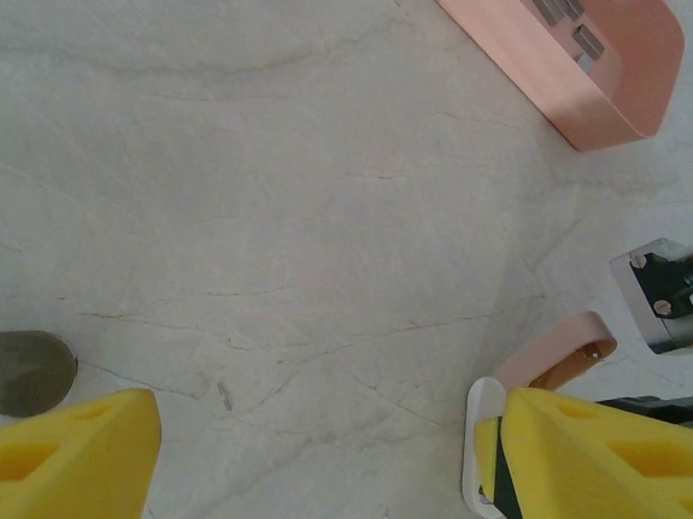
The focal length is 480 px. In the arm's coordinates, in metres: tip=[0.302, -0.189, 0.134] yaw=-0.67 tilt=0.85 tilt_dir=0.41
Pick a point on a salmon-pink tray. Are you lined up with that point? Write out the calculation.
Salmon-pink tray: pixel (623, 77)
Going straight down, the gripper lands at: (196, 390)
Gap right in the picture: about 0.312 m
Gap up in the picture: about 0.224 m
Picture right, in the arm's axes = (cos(yaw), sin(yaw)) = (cos(-0.67), sin(-0.67)) = (0.784, -0.621)
Picture up, in the arm's axes = (-sin(yaw), cos(yaw)) = (0.621, 0.784)
Move = gap right * picture right + gap up * picture up = 0.312 * (0.784, -0.621) + 0.224 * (0.621, 0.784) = (0.384, -0.018) m
Target = tip + move = (0.302, -0.189) + (0.384, -0.018) = (0.686, -0.207) m
Length of the move = sqrt(0.384^2 + (-0.018)^2) = 0.384 m
Lined up (within 0.02 m)? 0.384 >= 0.02, so no
